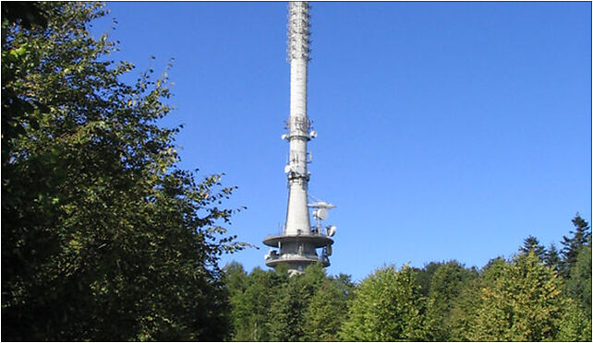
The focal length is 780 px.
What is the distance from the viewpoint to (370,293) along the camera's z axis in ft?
133

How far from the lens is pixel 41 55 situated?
67.8 feet

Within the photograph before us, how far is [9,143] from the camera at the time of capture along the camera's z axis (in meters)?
14.1

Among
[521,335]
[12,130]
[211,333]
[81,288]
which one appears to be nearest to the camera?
[12,130]

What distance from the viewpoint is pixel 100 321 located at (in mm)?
20484

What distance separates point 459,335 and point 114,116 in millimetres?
47481

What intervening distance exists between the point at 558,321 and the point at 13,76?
30.7m

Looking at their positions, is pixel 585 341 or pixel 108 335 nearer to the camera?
pixel 108 335

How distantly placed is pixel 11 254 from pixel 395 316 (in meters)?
27.6

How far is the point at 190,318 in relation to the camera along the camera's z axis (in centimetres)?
4628

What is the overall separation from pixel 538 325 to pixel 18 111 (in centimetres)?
2998

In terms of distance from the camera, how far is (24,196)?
14.1 metres

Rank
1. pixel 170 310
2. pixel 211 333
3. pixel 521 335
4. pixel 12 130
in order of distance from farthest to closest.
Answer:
pixel 211 333 > pixel 521 335 > pixel 170 310 > pixel 12 130

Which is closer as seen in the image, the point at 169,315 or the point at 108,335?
the point at 108,335

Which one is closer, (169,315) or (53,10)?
(53,10)

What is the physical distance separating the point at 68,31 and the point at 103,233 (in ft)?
22.6

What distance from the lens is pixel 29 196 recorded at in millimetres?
14156

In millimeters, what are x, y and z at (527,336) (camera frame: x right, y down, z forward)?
(10967, 7815, 36750)

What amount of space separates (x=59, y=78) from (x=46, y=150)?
266 cm

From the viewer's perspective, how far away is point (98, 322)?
20422 millimetres

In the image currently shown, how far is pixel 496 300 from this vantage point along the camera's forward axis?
3916cm

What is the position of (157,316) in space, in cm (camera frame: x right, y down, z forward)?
(-434, 454, 2419)

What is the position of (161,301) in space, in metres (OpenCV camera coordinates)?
(-3.96, 3.80, 22.70)
